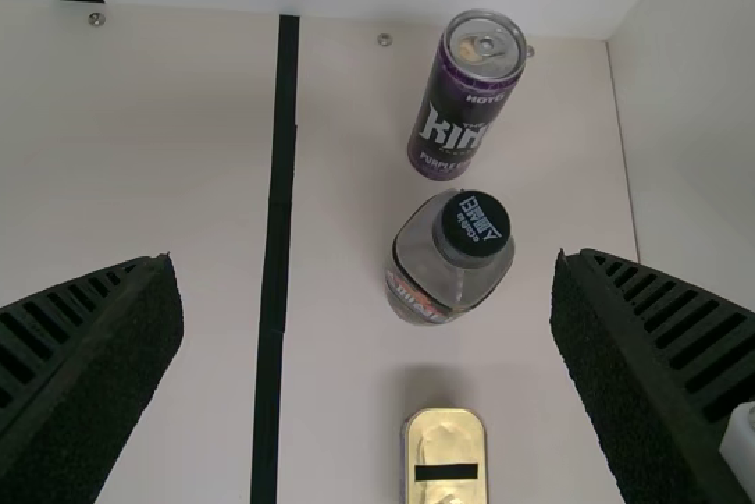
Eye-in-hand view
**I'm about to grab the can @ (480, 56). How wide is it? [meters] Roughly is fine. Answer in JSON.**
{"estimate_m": 0.05}

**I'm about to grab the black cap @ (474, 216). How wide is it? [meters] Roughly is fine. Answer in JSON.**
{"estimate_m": 0.04}

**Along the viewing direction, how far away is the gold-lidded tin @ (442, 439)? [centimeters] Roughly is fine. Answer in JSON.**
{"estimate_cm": 37}

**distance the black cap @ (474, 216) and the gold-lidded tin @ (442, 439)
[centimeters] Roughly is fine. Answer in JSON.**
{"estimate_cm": 17}

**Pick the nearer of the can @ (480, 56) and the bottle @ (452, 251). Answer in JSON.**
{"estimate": "bottle"}

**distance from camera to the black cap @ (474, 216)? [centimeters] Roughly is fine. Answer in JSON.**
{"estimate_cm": 29}

